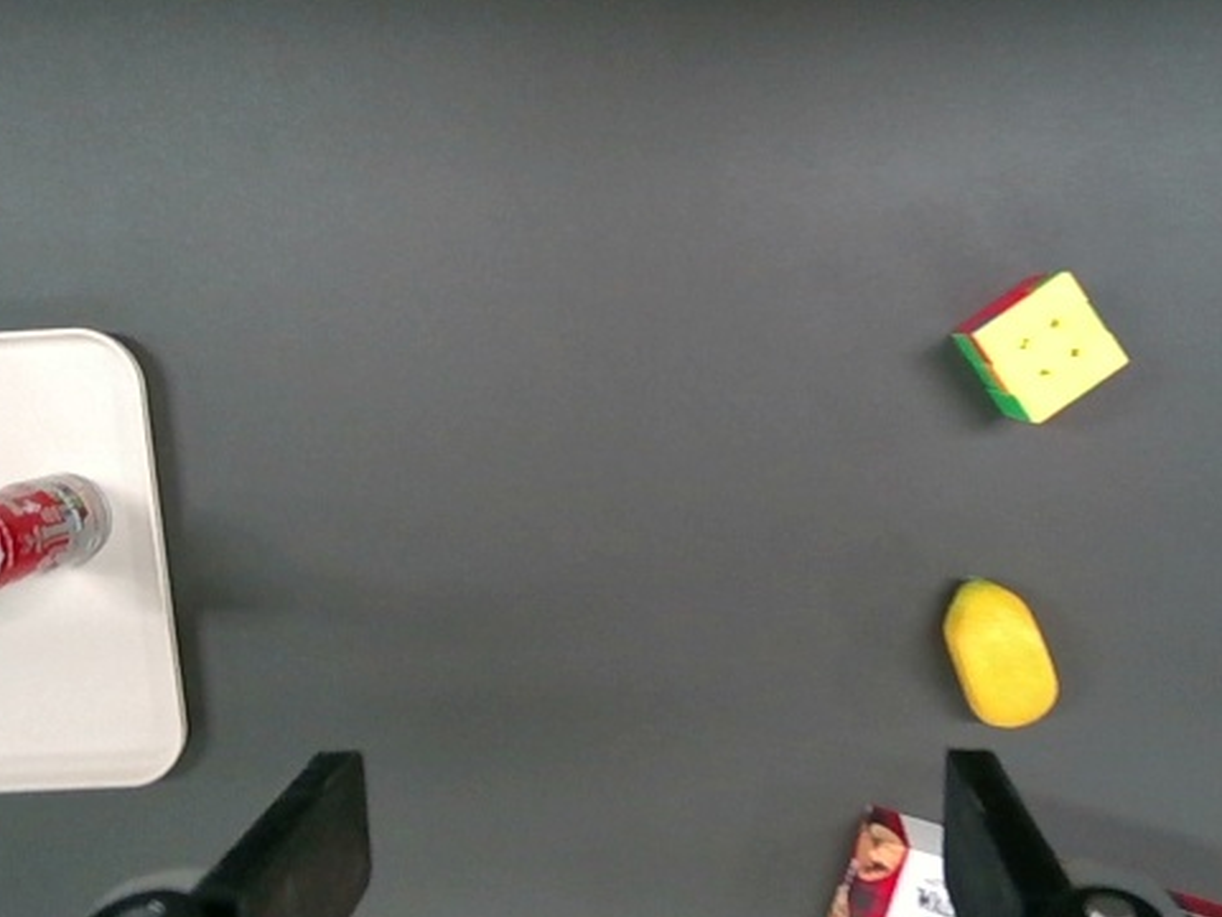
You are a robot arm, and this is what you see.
Q: If you kept only the pixel columns with index below width / 2, would the part of the tray near (42, 686) still be visible?
A: yes
Q: For someone facing the lens head-on, which arm, left or right, would have to reach across their body to touch the tray near (42, 686)?
A: left
